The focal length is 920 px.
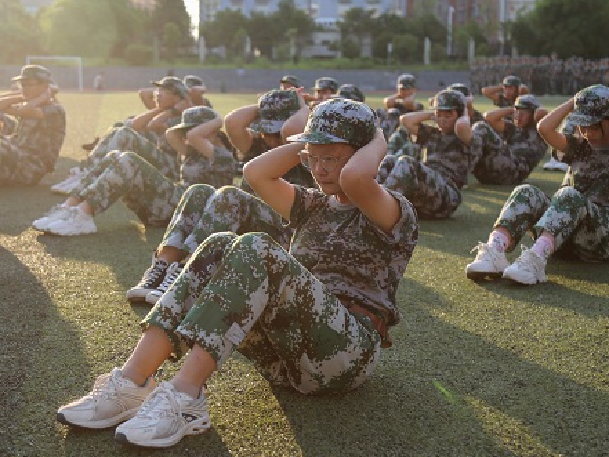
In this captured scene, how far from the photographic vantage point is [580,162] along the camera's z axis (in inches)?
335

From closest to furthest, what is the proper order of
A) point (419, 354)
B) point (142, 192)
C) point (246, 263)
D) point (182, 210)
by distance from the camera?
1. point (246, 263)
2. point (419, 354)
3. point (182, 210)
4. point (142, 192)

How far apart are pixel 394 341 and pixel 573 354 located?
110cm

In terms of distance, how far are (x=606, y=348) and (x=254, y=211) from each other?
2.43 m

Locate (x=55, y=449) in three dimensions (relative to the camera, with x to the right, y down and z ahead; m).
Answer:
(-1.11, 0.99, 4.06)

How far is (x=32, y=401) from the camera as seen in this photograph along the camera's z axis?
15.3ft

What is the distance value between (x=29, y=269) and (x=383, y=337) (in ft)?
13.6

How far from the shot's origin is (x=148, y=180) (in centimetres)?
860

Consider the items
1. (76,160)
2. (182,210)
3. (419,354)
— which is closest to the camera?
(419,354)

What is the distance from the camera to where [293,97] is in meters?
7.12

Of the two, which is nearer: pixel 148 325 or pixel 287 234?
pixel 148 325

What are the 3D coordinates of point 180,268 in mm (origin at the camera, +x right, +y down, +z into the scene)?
(-894, 288, 6560)

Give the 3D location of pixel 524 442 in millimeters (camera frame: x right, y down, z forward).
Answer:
(1021, 996, 4295)

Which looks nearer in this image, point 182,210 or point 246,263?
point 246,263

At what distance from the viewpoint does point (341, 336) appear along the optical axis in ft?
13.9

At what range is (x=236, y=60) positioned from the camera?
68501mm

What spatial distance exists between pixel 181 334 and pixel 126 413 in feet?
1.83

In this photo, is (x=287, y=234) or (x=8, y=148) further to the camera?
(x=8, y=148)

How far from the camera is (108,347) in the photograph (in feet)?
18.3

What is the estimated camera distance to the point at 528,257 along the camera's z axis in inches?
287

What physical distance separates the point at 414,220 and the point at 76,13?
69.5m

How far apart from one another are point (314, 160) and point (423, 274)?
147 inches

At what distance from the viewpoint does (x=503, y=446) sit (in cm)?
425
